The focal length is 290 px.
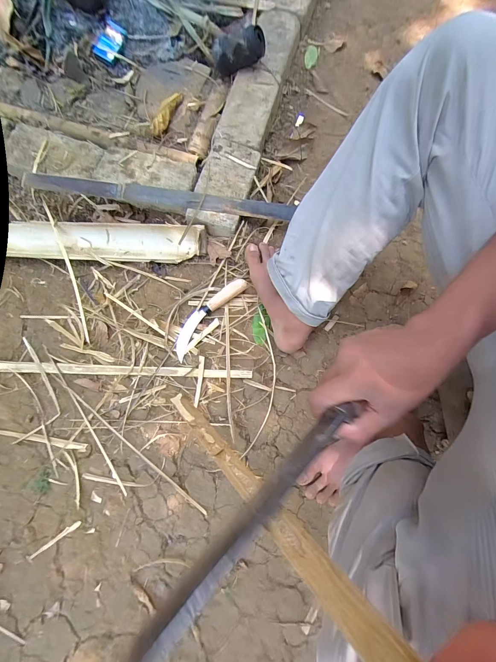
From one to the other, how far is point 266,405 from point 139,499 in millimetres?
295

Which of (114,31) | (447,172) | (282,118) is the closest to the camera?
(447,172)

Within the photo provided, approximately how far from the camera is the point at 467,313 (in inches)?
10.36

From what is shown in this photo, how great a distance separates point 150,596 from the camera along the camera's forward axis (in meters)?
0.52

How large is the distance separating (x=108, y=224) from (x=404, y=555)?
70.4cm

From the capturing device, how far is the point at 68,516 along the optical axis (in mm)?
554

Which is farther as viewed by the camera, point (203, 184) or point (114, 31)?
point (114, 31)

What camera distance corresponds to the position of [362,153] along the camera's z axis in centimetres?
38.8

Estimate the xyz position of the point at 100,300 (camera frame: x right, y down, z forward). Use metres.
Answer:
(-0.320, -0.067, 0.631)

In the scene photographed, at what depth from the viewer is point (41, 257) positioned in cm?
64.9

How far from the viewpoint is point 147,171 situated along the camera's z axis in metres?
0.63

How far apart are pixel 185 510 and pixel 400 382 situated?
0.48m

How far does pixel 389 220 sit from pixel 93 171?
0.61 m

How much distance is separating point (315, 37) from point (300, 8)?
75 millimetres

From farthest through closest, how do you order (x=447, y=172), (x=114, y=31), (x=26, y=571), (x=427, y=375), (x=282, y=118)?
1. (x=114, y=31)
2. (x=282, y=118)
3. (x=26, y=571)
4. (x=447, y=172)
5. (x=427, y=375)

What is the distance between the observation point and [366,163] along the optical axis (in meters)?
0.39

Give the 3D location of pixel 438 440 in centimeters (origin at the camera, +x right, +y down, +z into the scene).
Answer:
(36.6, 21.1, 56.0)

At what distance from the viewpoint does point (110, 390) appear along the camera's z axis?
58.5 centimetres

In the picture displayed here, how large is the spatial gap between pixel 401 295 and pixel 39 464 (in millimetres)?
816

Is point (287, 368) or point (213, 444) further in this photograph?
point (287, 368)

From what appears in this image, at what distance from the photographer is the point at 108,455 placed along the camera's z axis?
56.1 centimetres

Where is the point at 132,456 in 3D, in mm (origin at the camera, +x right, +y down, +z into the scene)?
(-224, 243, 565)

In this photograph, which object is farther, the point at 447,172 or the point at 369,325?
the point at 369,325
